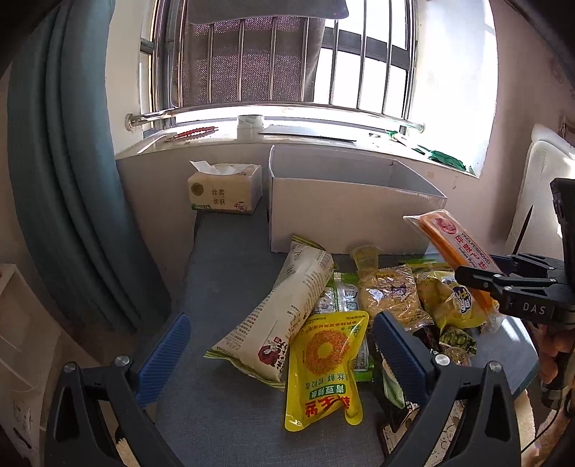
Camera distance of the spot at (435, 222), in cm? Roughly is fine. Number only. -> 20
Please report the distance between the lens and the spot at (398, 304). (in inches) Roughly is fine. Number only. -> 9
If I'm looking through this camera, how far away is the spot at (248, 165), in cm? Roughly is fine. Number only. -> 43
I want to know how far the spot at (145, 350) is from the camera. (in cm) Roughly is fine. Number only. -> 7
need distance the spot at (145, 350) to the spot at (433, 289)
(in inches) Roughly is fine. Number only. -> 11
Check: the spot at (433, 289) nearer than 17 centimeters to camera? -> no
